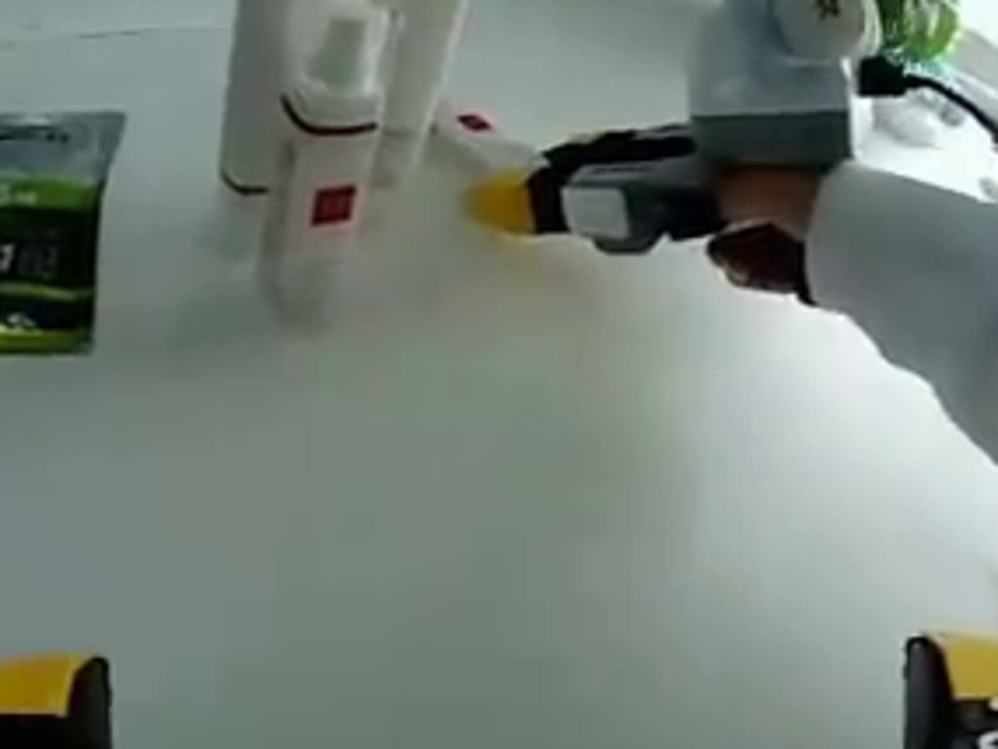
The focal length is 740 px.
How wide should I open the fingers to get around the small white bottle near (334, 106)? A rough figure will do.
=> 30 mm.
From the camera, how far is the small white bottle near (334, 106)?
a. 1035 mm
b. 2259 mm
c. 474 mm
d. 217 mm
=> d
